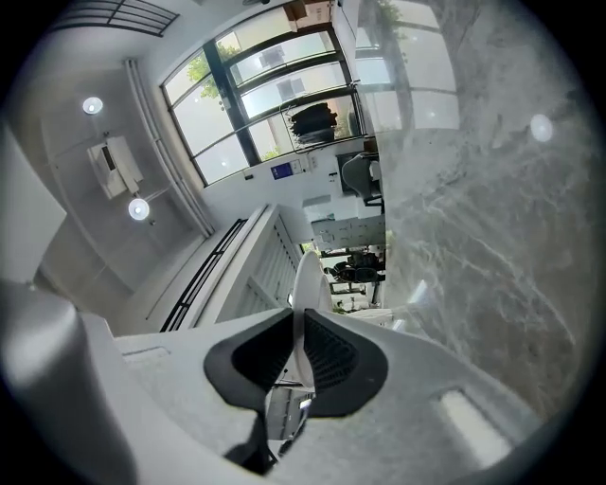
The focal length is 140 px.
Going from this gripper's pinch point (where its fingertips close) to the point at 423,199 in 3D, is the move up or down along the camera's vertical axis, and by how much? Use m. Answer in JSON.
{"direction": "up", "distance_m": 0.141}

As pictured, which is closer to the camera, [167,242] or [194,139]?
[194,139]

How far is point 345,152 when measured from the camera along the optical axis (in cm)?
255.9

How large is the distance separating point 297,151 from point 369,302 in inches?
227.13

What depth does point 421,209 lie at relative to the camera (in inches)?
10.35

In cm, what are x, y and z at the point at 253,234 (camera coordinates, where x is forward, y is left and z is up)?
(268.3, 89.6, 10.8)

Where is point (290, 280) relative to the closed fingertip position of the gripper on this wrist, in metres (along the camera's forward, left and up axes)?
(4.273, 0.293, -1.226)

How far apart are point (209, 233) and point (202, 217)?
58.9 centimetres

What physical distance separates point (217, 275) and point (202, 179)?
3.369 meters

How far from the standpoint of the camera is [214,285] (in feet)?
5.922

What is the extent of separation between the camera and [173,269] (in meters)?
2.994

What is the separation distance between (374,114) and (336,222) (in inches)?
112.42

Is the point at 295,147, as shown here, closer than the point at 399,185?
No

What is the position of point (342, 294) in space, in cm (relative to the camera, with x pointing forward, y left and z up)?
(596.5, -187.5, -239.1)

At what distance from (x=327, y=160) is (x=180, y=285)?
13.988 ft

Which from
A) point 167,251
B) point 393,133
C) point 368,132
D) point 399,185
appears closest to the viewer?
point 393,133

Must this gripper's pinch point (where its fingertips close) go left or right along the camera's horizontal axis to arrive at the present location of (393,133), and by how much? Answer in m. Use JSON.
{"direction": "right", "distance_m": 0.260}

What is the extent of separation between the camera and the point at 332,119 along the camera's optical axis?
2.015m

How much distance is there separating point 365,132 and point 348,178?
2.014 metres

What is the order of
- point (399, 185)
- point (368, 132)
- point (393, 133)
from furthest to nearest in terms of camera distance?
1. point (368, 132)
2. point (399, 185)
3. point (393, 133)

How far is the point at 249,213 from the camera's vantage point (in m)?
3.864

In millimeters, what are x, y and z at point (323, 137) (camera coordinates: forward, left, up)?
(2373, -448, 1946)

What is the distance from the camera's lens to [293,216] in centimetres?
373.0

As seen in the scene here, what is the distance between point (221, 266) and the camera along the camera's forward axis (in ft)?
6.672

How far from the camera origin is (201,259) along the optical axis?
323.3 centimetres

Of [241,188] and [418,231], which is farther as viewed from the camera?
[241,188]

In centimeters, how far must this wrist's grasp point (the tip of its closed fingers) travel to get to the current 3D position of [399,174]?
43.8
